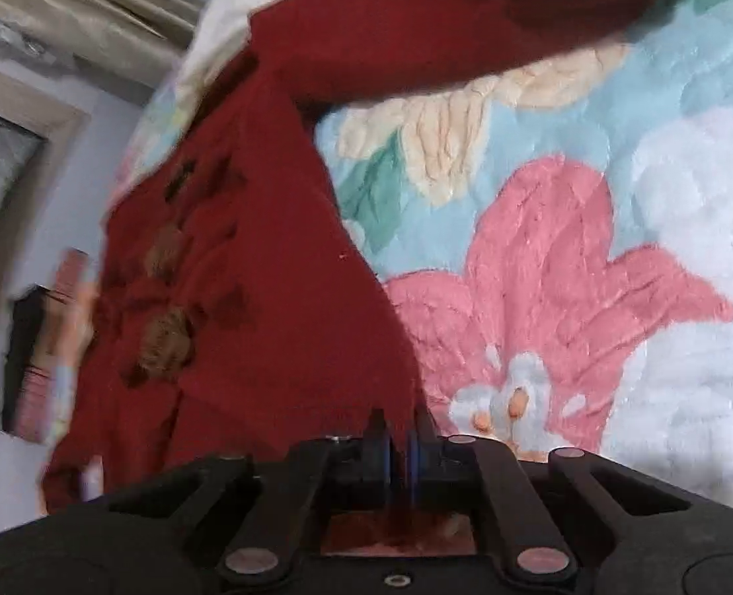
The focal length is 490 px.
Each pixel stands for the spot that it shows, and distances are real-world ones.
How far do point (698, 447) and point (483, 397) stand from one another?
0.213 ft

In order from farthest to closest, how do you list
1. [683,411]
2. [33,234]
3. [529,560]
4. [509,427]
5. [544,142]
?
[33,234] → [544,142] → [509,427] → [683,411] → [529,560]

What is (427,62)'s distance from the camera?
207 millimetres

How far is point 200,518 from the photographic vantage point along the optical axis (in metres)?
0.07

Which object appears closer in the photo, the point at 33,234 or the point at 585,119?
the point at 585,119

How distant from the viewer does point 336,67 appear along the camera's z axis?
25.7cm

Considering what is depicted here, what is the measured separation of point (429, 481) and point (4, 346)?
134.5 centimetres

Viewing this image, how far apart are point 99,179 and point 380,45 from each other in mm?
1420

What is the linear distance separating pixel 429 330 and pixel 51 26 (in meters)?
1.51

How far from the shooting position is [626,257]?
0.396 feet

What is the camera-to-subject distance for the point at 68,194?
126.6 centimetres

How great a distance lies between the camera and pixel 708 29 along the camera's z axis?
11.5 centimetres

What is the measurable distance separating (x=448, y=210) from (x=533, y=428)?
3.36 inches

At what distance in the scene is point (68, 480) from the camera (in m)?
0.45

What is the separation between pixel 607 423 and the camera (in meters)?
0.11

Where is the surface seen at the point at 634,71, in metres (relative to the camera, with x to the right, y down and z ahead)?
(0.088, -0.076, 0.134)

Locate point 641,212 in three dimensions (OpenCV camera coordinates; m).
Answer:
(0.076, -0.024, 0.121)

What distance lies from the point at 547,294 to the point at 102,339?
17.85 inches

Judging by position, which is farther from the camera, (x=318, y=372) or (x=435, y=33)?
(x=435, y=33)

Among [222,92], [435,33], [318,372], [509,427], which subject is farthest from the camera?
[222,92]

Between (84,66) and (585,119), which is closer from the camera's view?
(585,119)

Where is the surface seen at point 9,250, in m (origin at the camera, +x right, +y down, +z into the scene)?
(-0.989, -0.133, 1.095)

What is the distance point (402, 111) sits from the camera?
8.69 inches
